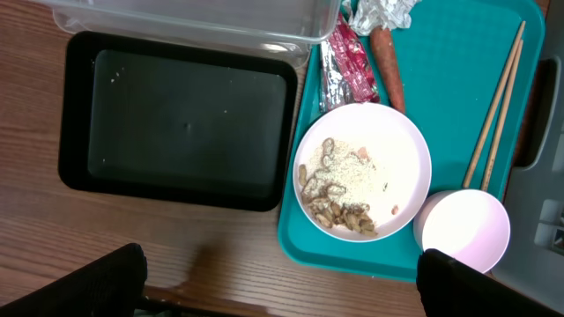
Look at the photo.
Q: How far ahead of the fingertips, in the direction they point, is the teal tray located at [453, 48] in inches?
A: ~13.6 inches
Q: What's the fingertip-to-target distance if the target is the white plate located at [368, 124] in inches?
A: ~12.6 inches
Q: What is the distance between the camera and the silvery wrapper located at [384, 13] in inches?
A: ~13.7 inches
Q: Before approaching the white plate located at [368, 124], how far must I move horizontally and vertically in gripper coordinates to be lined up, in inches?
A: 4.5 inches right, then 2.1 inches down
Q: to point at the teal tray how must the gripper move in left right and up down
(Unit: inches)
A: 9.2 inches right, then 1.5 inches up
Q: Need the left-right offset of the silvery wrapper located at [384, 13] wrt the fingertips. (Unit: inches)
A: 4.9 inches right
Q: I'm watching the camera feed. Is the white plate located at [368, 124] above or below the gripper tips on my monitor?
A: above
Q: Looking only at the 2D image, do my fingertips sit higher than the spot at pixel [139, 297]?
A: yes
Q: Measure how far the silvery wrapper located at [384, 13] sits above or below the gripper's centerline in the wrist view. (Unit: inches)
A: 3.1 inches up
